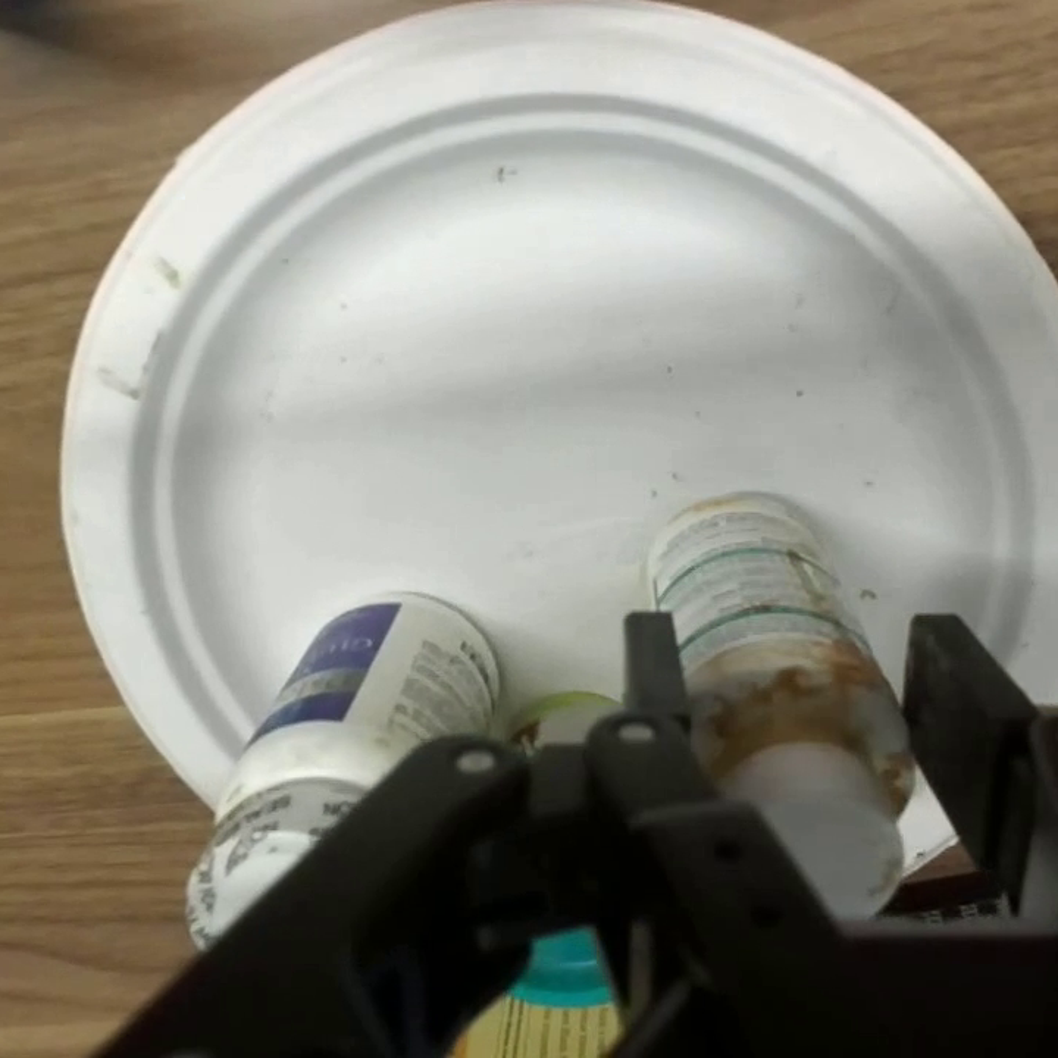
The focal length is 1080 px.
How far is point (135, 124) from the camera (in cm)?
21.5
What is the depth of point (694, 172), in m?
0.205
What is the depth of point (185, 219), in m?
0.202
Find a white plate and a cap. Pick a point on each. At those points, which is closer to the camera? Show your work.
White plate: at (567, 274), depth ≈ 22.0 cm
Cap: at (808, 783), depth ≈ 14.5 cm
Depths: 14.5 < 22.0
Closer: cap
